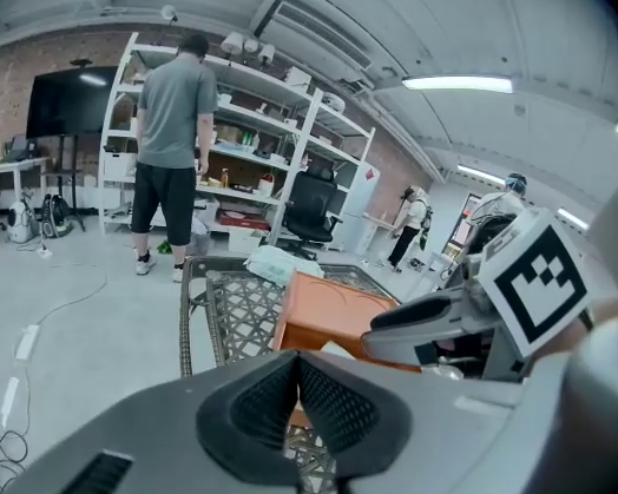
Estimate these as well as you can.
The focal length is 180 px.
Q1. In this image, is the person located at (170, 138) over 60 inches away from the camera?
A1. No.

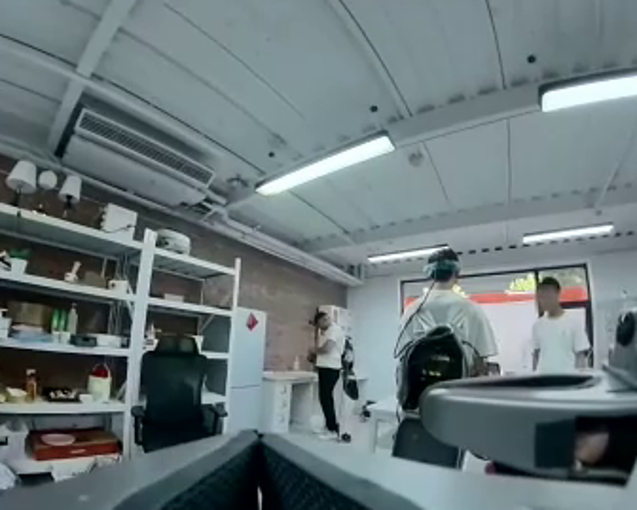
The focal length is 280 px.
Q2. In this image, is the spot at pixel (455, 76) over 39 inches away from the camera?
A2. Yes.

